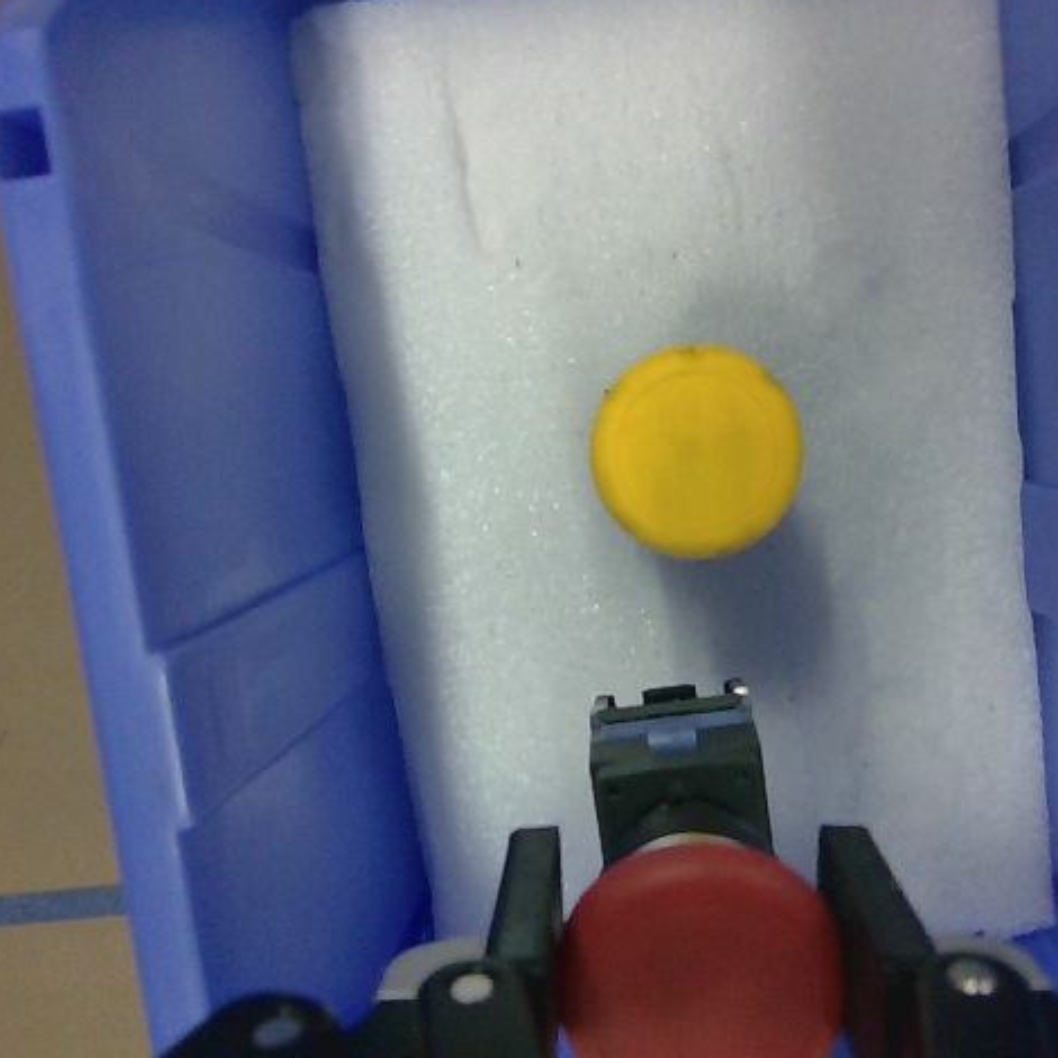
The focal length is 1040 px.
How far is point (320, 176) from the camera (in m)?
0.26
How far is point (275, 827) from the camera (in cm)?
20.6
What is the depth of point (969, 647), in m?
0.27
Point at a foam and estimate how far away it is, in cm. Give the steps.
Pixel: (572, 178)
Endpoints: (361, 480), (1019, 441)
Span in pixels = sqrt((1019 - 361)**2 + (480 - 441)**2) = 659 px
True span ~ 16.7 cm
Distance from the camera = focal length * true span / span in pixels = 1040 * 16.7 / 659 = 26.4 cm
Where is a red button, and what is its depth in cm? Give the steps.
Pixel: (698, 951)
Endpoints: (563, 951), (838, 951)
Span in pixels = 838 - 563 = 275 px
True span ~ 3.5 cm
Distance from the camera = focal length * true span / span in pixels = 1040 * 3.5 / 275 = 13.2 cm
